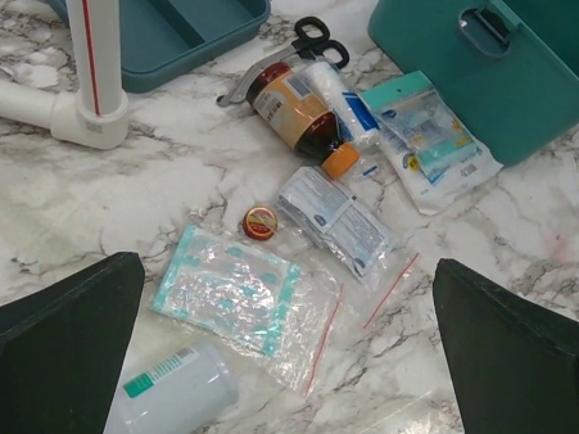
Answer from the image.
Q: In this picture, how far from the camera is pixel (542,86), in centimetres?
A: 39.6
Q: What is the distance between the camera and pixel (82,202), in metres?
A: 0.355
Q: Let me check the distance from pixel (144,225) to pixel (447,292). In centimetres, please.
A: 27.2
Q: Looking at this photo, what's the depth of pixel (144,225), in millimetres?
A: 361
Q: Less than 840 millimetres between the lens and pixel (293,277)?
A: Yes
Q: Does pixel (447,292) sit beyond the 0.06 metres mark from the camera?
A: Yes
